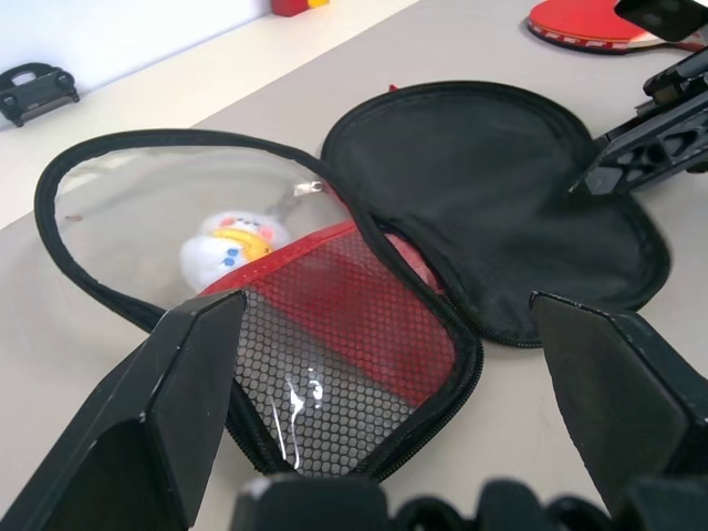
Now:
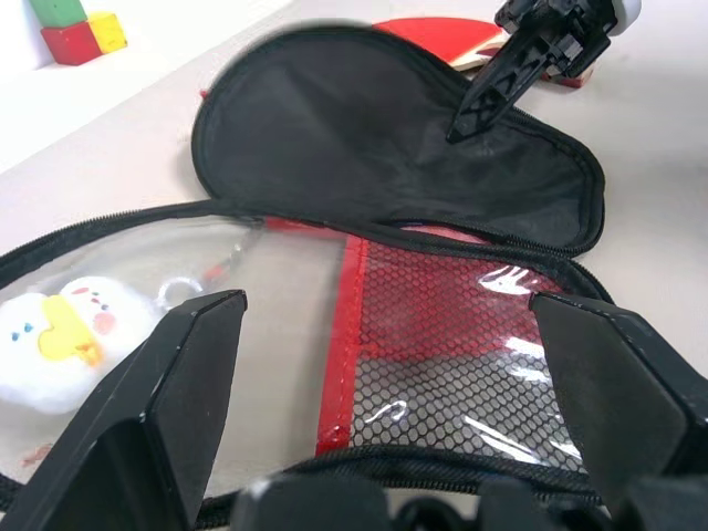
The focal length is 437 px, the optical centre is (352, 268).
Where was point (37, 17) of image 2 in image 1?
out of view
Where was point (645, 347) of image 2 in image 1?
on the gripper
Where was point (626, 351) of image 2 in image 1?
on the gripper
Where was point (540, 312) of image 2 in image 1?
on the gripper
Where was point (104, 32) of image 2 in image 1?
out of view
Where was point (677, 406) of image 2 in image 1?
on the gripper
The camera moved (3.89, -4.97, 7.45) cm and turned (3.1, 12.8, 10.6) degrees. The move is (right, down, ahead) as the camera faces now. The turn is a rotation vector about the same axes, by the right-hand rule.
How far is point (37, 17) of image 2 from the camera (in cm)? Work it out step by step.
Match in image 1: out of view, so can't triangulate
Depth ≈ 58.5 cm
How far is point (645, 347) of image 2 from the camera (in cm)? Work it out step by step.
Match in image 1: it moves with the camera, so can't triangulate
Depth ≈ 6.9 cm
